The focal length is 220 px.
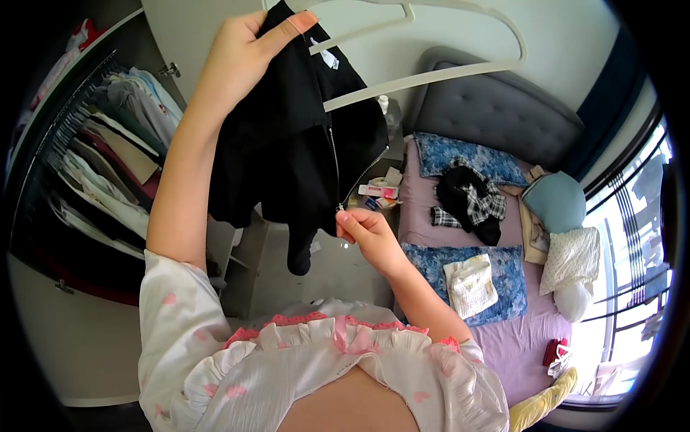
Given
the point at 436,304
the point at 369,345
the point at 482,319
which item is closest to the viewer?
the point at 369,345

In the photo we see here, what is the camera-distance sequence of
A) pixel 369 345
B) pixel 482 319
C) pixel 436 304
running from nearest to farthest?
pixel 369 345 < pixel 436 304 < pixel 482 319

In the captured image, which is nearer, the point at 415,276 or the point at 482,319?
the point at 415,276

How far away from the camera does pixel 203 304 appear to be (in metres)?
0.205

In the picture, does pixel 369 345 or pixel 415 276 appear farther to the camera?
pixel 415 276

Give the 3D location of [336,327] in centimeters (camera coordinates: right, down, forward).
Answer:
(-0.5, 14.0, 24.9)

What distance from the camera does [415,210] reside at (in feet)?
3.731

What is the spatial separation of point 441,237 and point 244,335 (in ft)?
3.471

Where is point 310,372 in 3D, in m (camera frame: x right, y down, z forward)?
(-0.031, 0.162, 0.183)

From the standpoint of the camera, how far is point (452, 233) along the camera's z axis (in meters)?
1.077

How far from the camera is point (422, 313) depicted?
0.308m

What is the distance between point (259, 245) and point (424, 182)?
3.751ft

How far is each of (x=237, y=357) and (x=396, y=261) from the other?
0.237 meters

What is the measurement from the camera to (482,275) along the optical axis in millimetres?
799

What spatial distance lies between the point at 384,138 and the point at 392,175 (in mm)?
1131

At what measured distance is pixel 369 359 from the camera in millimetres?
216

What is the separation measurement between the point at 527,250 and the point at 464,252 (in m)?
0.537

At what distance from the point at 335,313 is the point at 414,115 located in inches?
49.81

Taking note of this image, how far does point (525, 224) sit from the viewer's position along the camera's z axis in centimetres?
103.4

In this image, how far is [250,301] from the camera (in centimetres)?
128.0

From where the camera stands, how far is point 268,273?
57.82 inches

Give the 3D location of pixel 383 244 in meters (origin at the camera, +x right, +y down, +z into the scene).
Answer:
(0.057, 0.041, 0.291)
